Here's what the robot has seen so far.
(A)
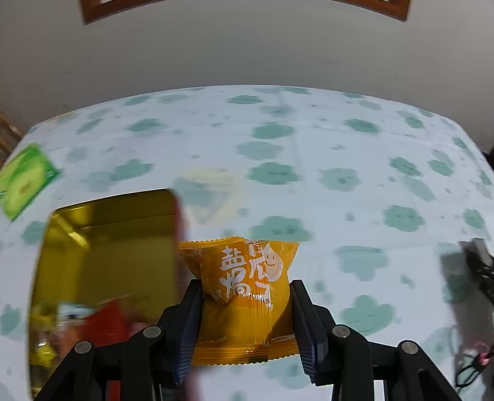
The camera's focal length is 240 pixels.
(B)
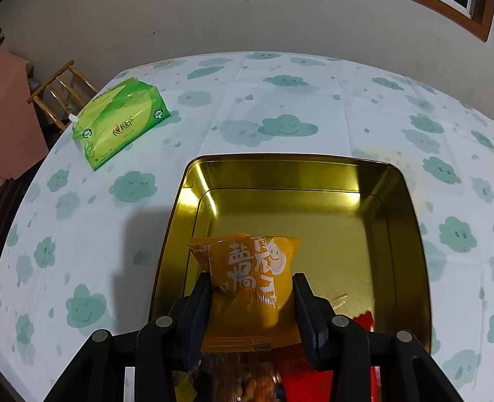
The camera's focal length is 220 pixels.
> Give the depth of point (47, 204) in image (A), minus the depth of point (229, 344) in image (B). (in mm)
209 millimetres
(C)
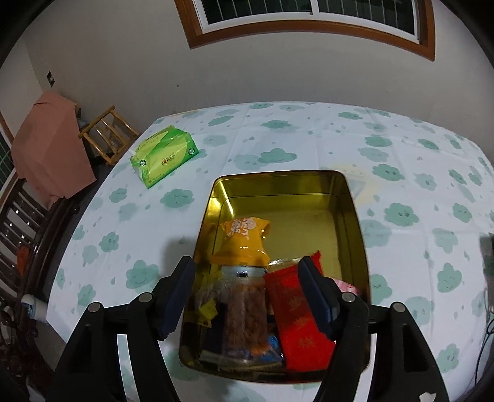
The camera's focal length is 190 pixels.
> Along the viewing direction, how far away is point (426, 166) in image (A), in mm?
354 millimetres
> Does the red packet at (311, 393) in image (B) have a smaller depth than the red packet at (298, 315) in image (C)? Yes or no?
yes
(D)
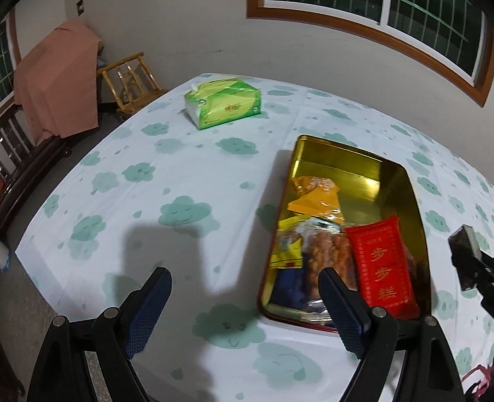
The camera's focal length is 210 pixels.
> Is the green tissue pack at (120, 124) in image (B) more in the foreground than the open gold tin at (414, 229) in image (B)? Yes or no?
no
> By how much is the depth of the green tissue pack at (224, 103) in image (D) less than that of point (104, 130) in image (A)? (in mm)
58 millimetres
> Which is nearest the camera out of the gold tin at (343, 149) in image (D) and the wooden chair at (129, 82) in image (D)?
the gold tin
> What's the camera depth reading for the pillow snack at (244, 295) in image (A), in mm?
90 millimetres
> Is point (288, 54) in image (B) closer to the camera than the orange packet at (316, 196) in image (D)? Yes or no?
no
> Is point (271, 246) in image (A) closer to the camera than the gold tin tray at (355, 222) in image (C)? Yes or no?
yes
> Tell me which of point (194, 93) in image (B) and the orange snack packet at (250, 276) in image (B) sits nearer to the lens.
the orange snack packet at (250, 276) in image (B)
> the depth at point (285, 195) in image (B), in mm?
201 millimetres
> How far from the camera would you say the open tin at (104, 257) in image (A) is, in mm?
245 millimetres
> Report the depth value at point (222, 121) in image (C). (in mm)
460 millimetres
